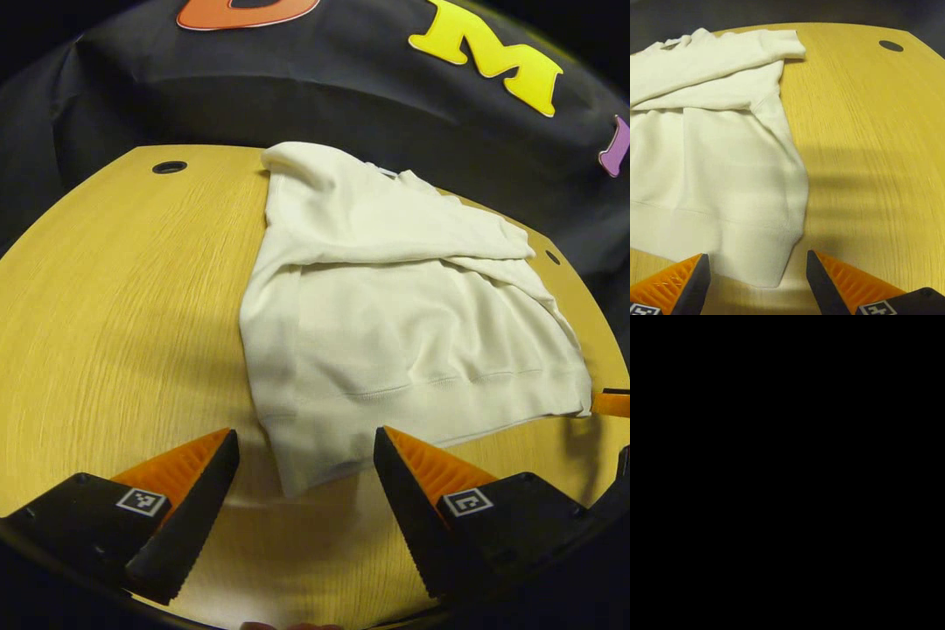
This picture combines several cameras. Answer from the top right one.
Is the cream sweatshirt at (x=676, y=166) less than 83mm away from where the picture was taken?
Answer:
no
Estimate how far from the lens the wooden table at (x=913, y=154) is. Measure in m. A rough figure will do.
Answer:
0.20m
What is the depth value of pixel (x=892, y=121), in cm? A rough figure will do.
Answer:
23cm
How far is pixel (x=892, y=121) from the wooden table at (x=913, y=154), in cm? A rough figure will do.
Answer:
5cm
